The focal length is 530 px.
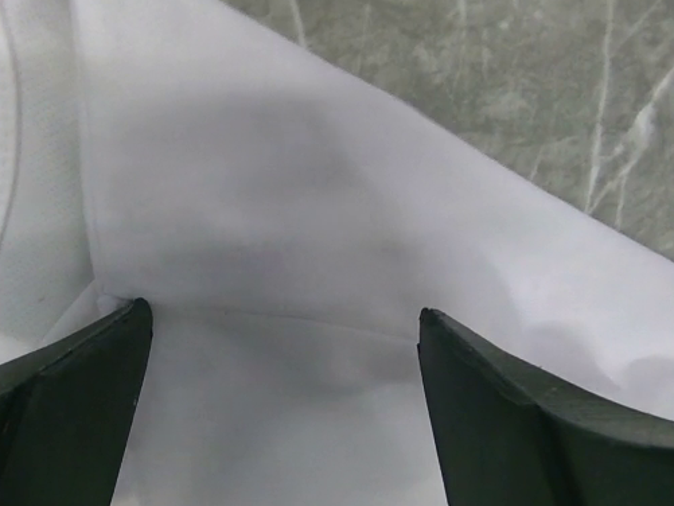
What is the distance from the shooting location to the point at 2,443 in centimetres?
7.5

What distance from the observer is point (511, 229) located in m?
0.20

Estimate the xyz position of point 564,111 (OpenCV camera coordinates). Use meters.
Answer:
(0.091, -0.057, 0.217)

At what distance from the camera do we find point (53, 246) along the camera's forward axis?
0.464 feet

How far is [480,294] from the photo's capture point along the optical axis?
203mm

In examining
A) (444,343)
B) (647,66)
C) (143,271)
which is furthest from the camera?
(647,66)

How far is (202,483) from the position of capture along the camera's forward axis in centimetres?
16.6

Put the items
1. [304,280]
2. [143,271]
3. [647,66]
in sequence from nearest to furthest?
[143,271] < [304,280] < [647,66]

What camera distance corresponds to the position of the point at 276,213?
0.538 feet

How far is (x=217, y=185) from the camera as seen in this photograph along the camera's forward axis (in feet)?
0.51

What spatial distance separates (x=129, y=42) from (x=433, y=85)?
10.3 centimetres

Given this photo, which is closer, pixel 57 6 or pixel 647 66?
pixel 57 6

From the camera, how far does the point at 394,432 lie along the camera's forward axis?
7.64 inches

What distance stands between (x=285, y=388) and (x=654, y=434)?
125 millimetres

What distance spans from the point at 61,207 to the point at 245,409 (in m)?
0.08

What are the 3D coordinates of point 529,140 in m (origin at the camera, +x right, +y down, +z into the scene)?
(0.075, -0.044, 0.211)

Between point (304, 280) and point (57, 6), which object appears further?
point (304, 280)

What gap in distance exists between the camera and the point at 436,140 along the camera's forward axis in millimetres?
190

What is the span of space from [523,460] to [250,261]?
103 mm

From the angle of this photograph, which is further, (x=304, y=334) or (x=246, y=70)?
(x=304, y=334)

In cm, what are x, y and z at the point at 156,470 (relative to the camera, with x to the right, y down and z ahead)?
(-5.6, 6.8, 16.0)

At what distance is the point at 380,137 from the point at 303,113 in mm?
30

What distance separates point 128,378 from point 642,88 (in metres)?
0.24
